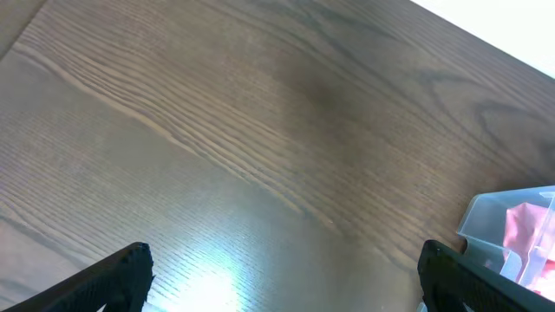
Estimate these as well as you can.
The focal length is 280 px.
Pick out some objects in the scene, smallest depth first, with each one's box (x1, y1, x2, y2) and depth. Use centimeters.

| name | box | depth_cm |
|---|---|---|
| pink plastic packet | [503, 203, 555, 301] | 32.1 |
| clear plastic container | [458, 186, 555, 287] | 36.8 |

